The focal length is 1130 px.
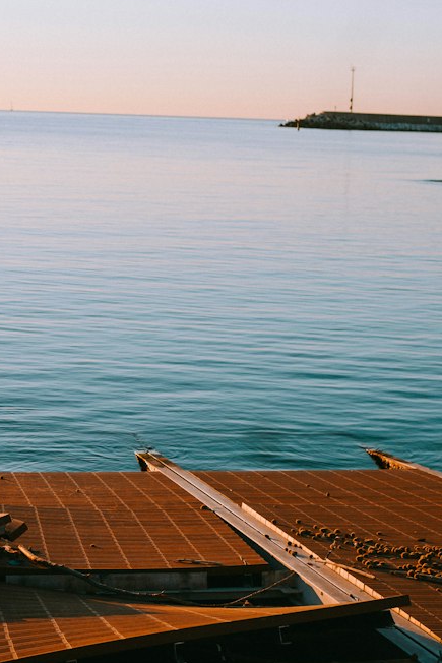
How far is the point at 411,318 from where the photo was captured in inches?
1252

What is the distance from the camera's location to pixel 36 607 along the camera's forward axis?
28.1 ft

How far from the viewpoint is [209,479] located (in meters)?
13.4

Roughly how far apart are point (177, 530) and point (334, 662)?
3.00 meters

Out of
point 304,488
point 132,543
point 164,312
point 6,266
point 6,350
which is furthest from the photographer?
point 6,266

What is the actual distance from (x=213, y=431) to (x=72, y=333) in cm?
844

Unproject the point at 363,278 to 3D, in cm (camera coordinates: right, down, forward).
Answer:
(475, -181, 3857)

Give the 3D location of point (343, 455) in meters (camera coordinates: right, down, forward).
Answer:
(2.04, 2.06, 19.51)

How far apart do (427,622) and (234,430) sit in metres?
11.6

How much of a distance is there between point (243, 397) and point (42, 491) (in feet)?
36.2

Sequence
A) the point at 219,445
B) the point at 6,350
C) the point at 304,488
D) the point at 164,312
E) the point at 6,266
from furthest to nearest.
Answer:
the point at 6,266 → the point at 164,312 → the point at 6,350 → the point at 219,445 → the point at 304,488

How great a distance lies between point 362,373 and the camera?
996 inches

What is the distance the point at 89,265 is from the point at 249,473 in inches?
990

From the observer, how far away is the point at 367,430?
20965 millimetres

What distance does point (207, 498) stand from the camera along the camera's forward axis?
40.0ft

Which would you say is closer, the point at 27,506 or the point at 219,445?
the point at 27,506

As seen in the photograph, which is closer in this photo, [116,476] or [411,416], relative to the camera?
[116,476]

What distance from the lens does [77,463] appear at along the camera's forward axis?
18171 millimetres

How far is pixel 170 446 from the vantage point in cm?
1938

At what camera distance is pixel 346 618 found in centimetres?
854

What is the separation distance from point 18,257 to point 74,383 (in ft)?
58.4

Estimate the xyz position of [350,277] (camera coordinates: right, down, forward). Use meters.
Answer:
(4.30, -1.84, 38.49)

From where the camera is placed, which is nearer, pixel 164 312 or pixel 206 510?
pixel 206 510
